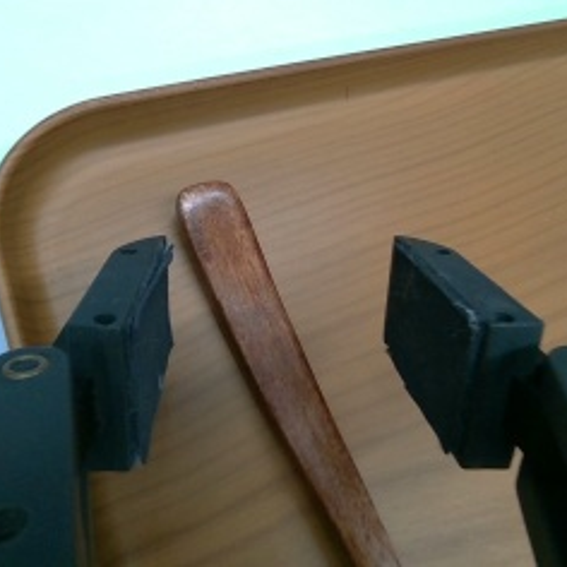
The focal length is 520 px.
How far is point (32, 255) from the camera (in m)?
0.12
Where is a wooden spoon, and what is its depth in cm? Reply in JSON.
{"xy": [212, 210], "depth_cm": 12.5}
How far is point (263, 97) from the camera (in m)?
0.14
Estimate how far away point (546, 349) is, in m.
0.14
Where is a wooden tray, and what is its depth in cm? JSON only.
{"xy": [539, 145], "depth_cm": 16.7}
